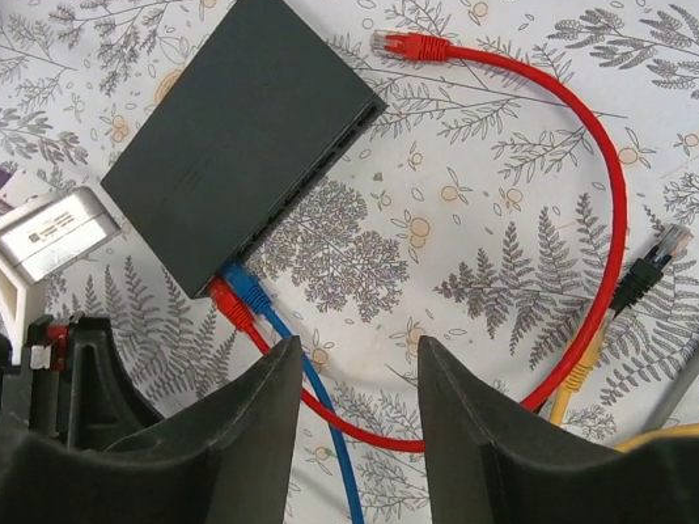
(1) camera to the surface at (194, 254) distance pls
[centimeters] Use a full sentence.
Solution: The camera's distance to the surface at (194, 254) comes out to 30.3 centimeters.
(2) From the camera, how far is the surface at (68, 129) (centimeters)? Use a full sentence.
Solution: The camera depth at the surface at (68, 129) is 37.0 centimeters.
(3) How far away does the surface at (145, 115) sit from the point where this was shot (centimeters)? Use a full sentence.
Solution: The distance from the camera to the surface at (145, 115) is 34.6 centimeters.
(4) How far back from the lens is the surface at (140, 176) (centimeters)? Use a full sentence.
Solution: The camera depth at the surface at (140, 176) is 31.6 centimeters.
(5) Which sits further from the lens, the surface at (376, 295) or the surface at (613, 119)? Use a full sentence.
Solution: Of the surface at (613, 119) and the surface at (376, 295), the one sitting further away is the surface at (376, 295).
(6) Estimate the camera's range to the surface at (698, 305). [centimeters] Use a full sentence.
Solution: Measured from the camera, the surface at (698, 305) is 23.6 centimeters away.
(7) If you stretched a string from the surface at (145, 115) straight to the surface at (698, 305), how long would it be (centimeters)? Use a full sentence.
Solution: The distance separating the surface at (145, 115) and the surface at (698, 305) is roughly 34.0 centimeters.
(8) Distance between the surface at (194, 254) and the surface at (613, 119) please
[centimeters] Use a full sentence.
Solution: The distance separating the surface at (194, 254) and the surface at (613, 119) is roughly 23.5 centimeters.
